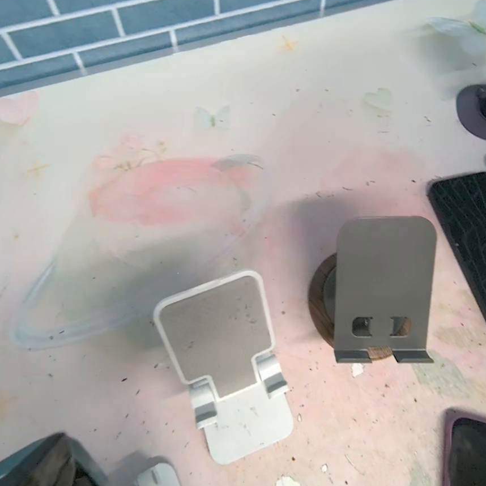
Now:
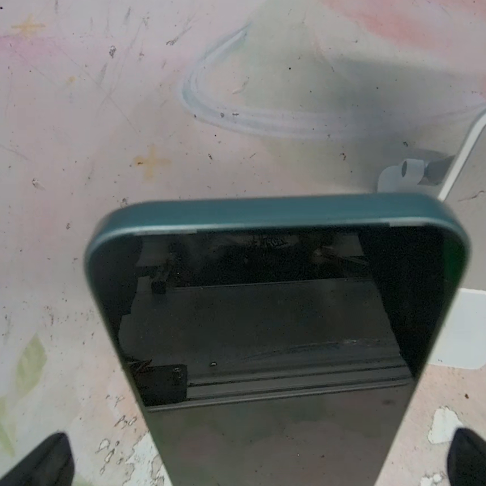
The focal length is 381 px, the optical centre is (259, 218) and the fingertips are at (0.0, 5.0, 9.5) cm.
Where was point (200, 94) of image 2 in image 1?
[29, 330]
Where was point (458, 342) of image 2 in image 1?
[268, 423]
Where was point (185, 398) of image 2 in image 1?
out of view
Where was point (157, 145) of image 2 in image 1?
[4, 388]
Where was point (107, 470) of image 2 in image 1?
out of view
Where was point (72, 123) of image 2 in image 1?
out of view
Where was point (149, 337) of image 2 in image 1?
out of view
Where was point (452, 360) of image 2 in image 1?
[271, 438]
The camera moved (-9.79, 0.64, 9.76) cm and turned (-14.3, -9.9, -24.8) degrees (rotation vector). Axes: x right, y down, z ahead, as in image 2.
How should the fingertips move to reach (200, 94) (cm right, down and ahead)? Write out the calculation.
Same point in image 1: (29, 330)
Lens distortion: small
Without the rotation = (29, 330) rotated by (14.3, 9.9, 24.8) degrees = (108, 147)
Shift in x = 108 − 200 = -92 px
Pixels from centre = 108 − 259 = -151 px
Depth = (focal length × move right − pixels from centre × move ahead) ÷ shift = (381 × (-9.79) − (-151) × 9.76) ÷ (-92) = (-3729.99 − (-1473.76)) ÷ (-92) = -2256.23 ÷ (-92) = 24.5 cm
Right of the camera ≈ -3.9 cm
Down from the camera ≈ -7.5 cm
From the fingertips = (right, down, depth) − fingertips = (-3.9, -7.5, 24.5) − (0.0, 5.0, 9.5) = (-3.9, -12.5, 15.0) cm
Would the fingertips close on that exact spot? no
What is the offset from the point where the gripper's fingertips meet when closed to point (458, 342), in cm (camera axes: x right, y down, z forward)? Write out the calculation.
Same point in image 1: (268, 423)
Lens distortion: small
Without the rotation = (268, 423) rotated by (14.3, 9.9, 24.8) degrees = (269, 315)
Shift in x = 269 − 458 = -189 px
Pixels from centre = 269 − 259 = 10 px
Depth = (focal length × move right − pixels from centre × move ahead) ÷ shift = (381 × (-9.79) − 10 × 9.76) ÷ (-189) = (-3729.99 − 97.6) ÷ (-189) = -3827.59 ÷ (-189) = 20.3 cm
Right of the camera ≈ 10.6 cm
Down from the camera ≈ 6.1 cm
From the fingertips = (right, down, depth) − fingertips = (10.6, 6.1, 20.3) − (0.0, 5.0, 9.5) = (10.6, 1.1, 10.8) cm
Would the fingertips close on that exact spot? no
